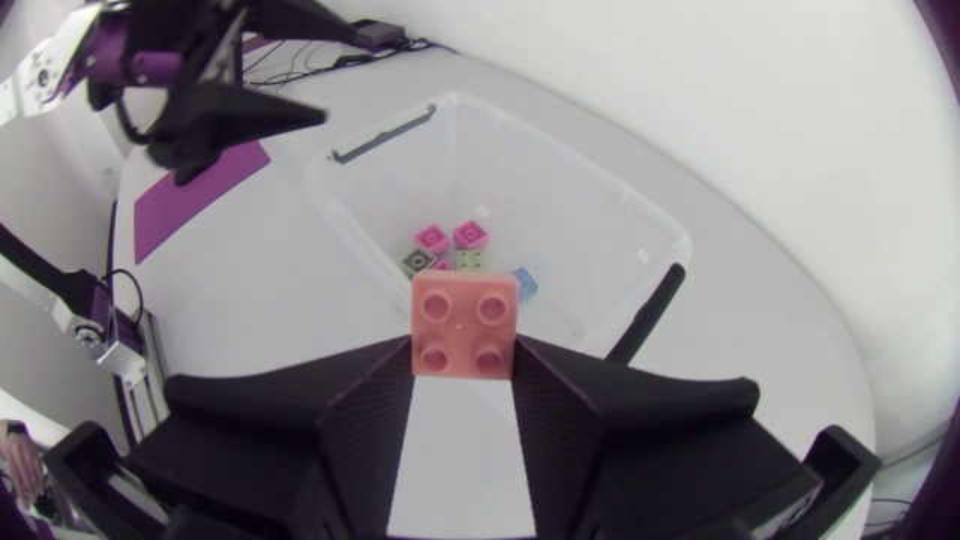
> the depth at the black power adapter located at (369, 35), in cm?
81.4cm.
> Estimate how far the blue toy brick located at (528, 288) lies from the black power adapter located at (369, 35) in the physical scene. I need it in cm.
87.3cm.
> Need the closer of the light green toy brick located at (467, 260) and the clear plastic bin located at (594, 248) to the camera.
The clear plastic bin.
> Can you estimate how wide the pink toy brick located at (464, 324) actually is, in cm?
2.9cm.
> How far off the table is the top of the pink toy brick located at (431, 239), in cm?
2.8cm.
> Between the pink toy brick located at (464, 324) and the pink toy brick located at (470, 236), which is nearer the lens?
The pink toy brick located at (464, 324).
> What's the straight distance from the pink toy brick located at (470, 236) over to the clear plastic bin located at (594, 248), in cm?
16.4cm.
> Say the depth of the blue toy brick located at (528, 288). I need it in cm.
37.3cm.
